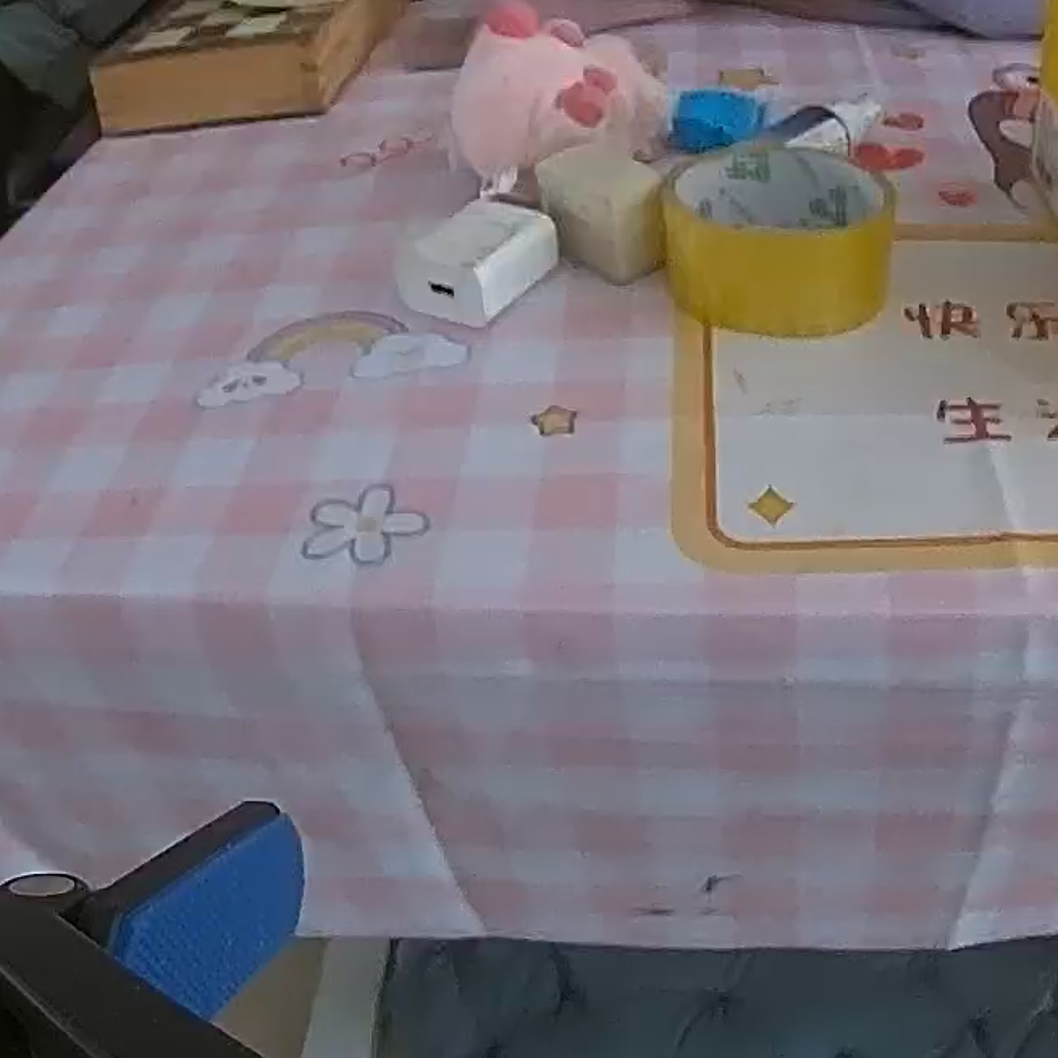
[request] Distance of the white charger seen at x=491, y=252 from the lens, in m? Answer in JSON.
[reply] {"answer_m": 0.452}
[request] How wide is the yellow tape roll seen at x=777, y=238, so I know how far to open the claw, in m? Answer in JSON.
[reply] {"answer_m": 0.086}
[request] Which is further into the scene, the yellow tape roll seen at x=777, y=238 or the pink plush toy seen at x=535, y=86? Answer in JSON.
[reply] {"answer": "pink plush toy"}
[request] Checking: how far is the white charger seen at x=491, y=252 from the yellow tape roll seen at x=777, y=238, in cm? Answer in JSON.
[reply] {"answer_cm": 11.1}
